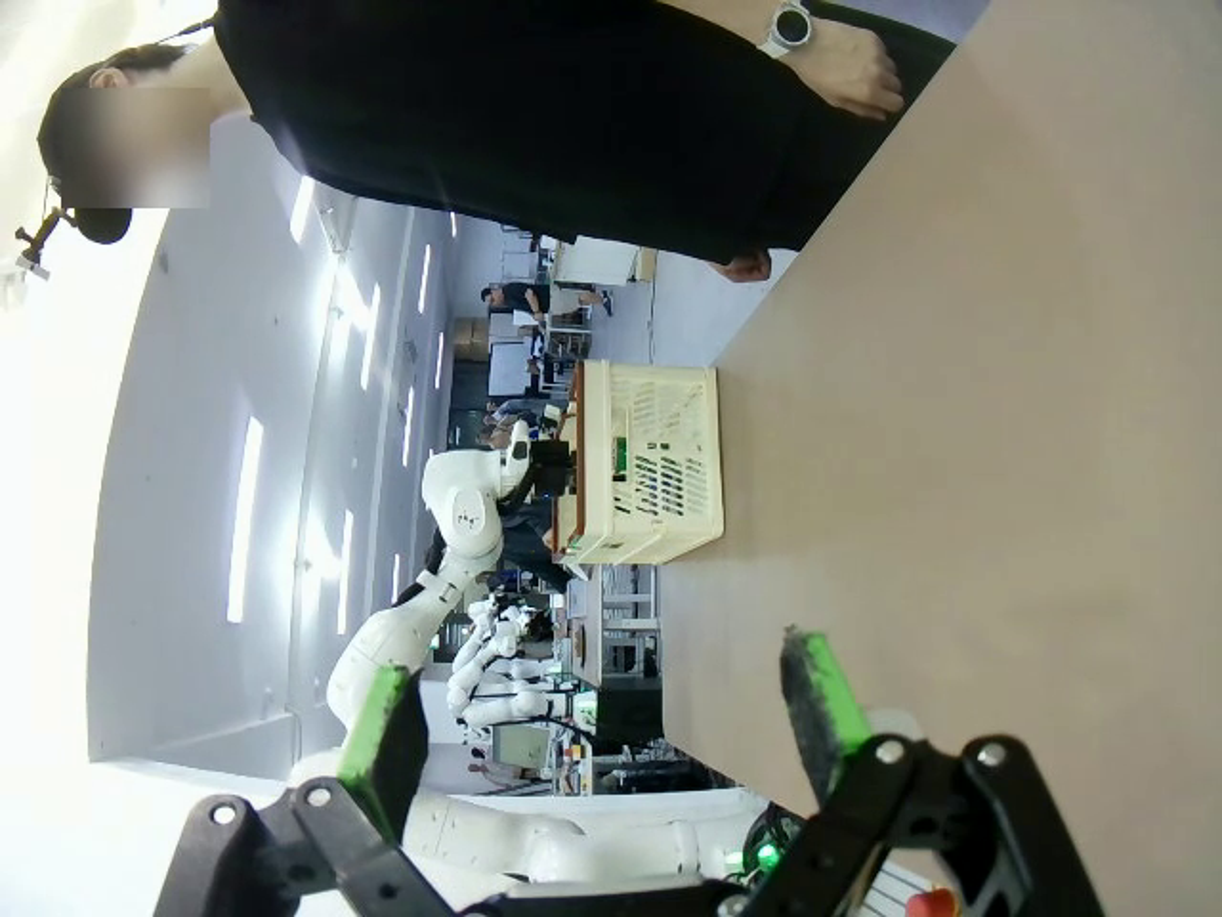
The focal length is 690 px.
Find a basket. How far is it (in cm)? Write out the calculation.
Pixel: (652, 440)
Endpoints: (583, 461), (720, 471)
Size in the image = √((720 - 583)² + (471 - 461)²) = 137 px
Actual size ≈ 17.5 cm
Distance = focal length · actual size / size in the image = 690 · 17.5 / 137 = 88.1 cm
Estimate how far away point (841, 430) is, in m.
0.586
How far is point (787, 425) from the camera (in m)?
0.717
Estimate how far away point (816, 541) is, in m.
0.629
